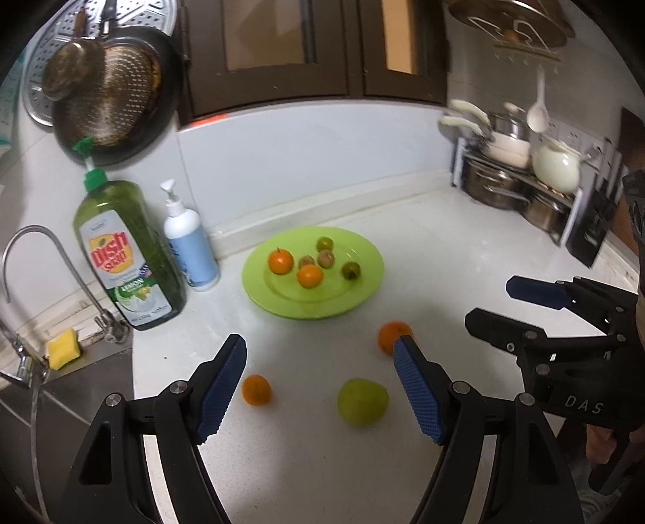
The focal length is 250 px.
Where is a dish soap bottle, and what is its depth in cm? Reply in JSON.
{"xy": [184, 231], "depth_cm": 31.1}
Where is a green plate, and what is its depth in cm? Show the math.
Pixel: (281, 295)
Opposite edges: (242, 272), (383, 272)
Size in the image = 383 - 242 = 141 px
Actual size ≈ 22.1 cm
Distance from the camera = focal length · actual size / size in the image = 250 · 22.1 / 141 = 39.2 cm
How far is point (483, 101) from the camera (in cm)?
51.7
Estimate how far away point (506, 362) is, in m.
0.24
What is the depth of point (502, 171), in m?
0.50
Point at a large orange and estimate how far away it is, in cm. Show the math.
Pixel: (310, 275)
Opposite edges: (301, 285), (318, 267)
Size in the image = √((318 - 301)² + (285 - 267)²) = 25 px
Actual size ≈ 3.6 cm
Distance from the camera = focal length · actual size / size in the image = 250 · 3.6 / 25 = 36.0 cm
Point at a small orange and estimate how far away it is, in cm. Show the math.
Pixel: (390, 331)
Opposite edges: (379, 346), (406, 324)
Size in the image = √((406 - 379)² + (346 - 324)²) = 35 px
Actual size ≈ 4.0 cm
Distance from the camera = focal length · actual size / size in the image = 250 · 4.0 / 35 = 28.6 cm
